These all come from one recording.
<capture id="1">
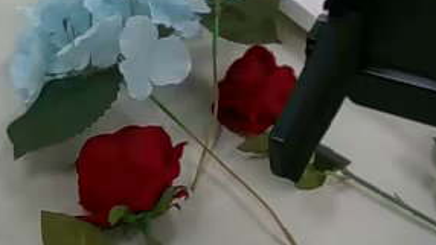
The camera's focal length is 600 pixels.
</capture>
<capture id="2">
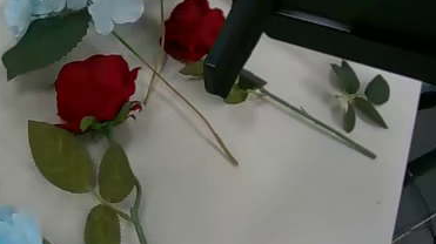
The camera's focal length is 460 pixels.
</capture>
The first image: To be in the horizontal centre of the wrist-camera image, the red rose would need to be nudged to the right.
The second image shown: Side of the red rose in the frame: left.
